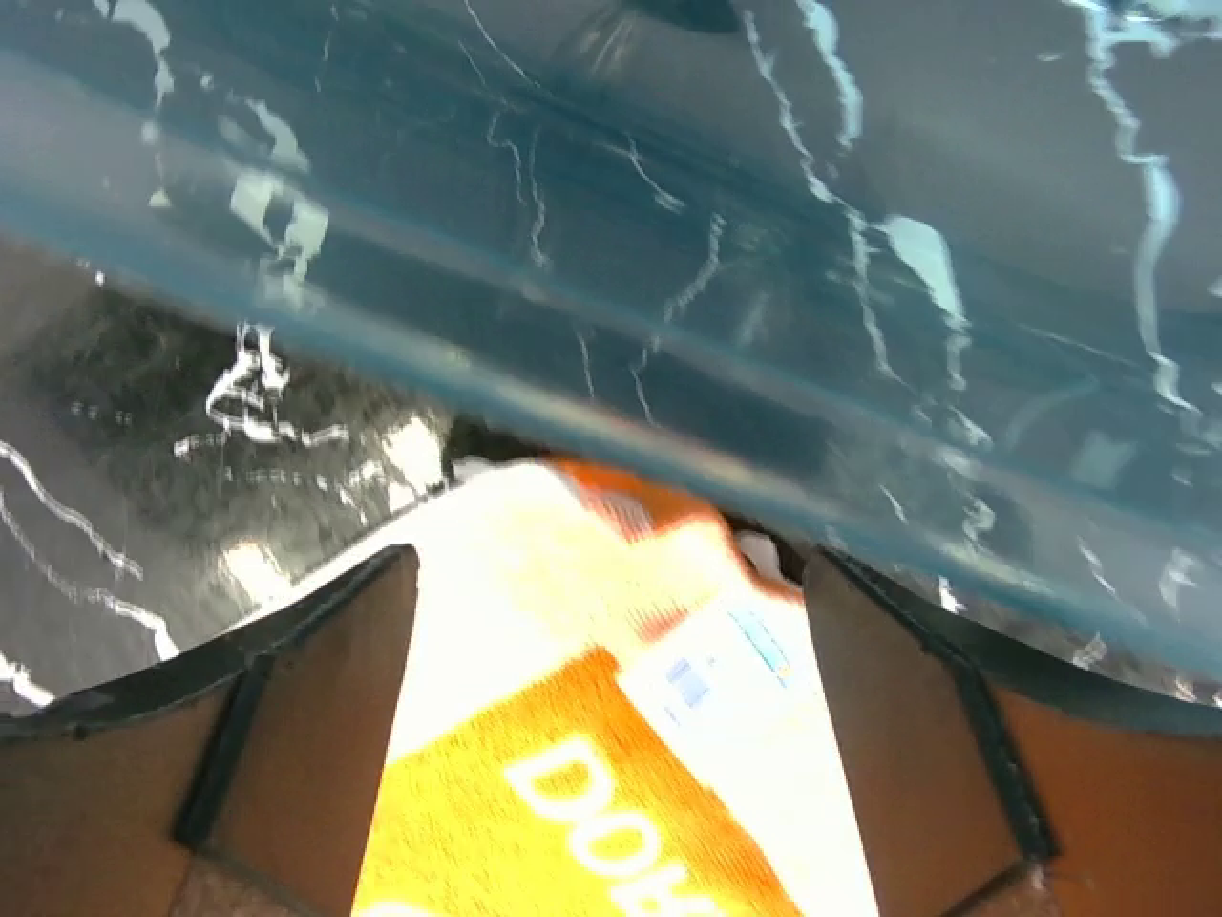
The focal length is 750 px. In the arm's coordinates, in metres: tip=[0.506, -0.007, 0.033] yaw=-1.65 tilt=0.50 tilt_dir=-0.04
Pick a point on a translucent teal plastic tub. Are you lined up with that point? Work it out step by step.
Translucent teal plastic tub: at (669, 230)
Going straight down, the gripper lands at: (612, 521)
Gap right in the picture ≈ 0.012 m
Gap up in the picture ≈ 0.062 m
Picture right, in the arm's axes = (cos(yaw), sin(yaw)) = (cos(-1.65), sin(-1.65)) = (-0.079, -0.997)
Picture up, in the arm's axes = (-sin(yaw), cos(yaw)) = (0.997, -0.079)
Move = gap right × picture right + gap up × picture up = 0.012 × (-0.079, -0.997) + 0.062 × (0.997, -0.079) = (0.061, -0.017) m
Goal = tip + move = (0.506, -0.007) + (0.061, -0.017) = (0.567, -0.024) m
Distance to move = √(0.061² + (-0.017)²) = 0.063 m
Lined up (within 0.02 m)? 0.063 ≥ 0.02, so no
